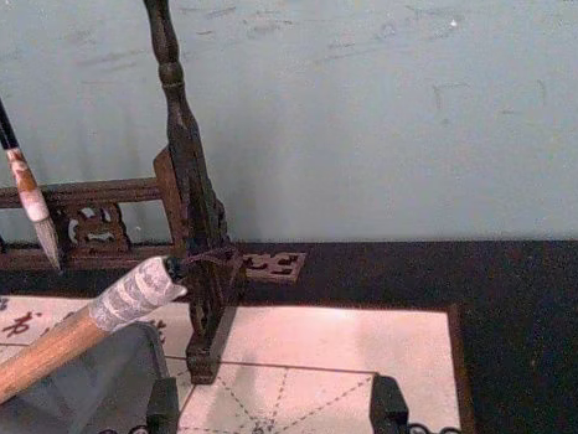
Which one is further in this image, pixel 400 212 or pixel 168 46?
pixel 400 212

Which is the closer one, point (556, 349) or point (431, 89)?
point (556, 349)

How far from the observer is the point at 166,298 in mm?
147

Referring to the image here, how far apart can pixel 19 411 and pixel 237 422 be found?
4.19 inches

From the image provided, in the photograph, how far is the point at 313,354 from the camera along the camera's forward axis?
28.5 cm

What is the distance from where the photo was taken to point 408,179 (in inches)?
14.45

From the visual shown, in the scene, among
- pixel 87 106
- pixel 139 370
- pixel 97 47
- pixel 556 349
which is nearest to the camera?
pixel 139 370

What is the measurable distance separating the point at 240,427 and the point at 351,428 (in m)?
0.056

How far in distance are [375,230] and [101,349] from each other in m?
0.239

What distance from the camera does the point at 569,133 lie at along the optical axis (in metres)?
0.332

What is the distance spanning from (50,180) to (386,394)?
38.1 centimetres

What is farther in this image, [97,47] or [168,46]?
[97,47]

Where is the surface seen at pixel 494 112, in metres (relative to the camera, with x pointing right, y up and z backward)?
(0.135, 0.069, -0.334)

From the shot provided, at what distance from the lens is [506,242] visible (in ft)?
1.197

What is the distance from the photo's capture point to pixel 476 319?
29.8 cm

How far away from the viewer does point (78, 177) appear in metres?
0.423

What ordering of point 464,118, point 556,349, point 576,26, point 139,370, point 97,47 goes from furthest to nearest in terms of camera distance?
point 97,47, point 464,118, point 576,26, point 556,349, point 139,370

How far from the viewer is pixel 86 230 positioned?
0.974ft

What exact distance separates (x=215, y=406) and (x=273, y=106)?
21.1 cm

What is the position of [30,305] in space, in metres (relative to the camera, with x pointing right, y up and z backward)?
(-0.201, -0.069, -0.362)

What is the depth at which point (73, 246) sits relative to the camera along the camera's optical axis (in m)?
0.304

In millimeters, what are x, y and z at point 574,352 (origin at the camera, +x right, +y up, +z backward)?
(152, -73, -267)

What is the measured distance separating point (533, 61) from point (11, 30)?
1.220ft
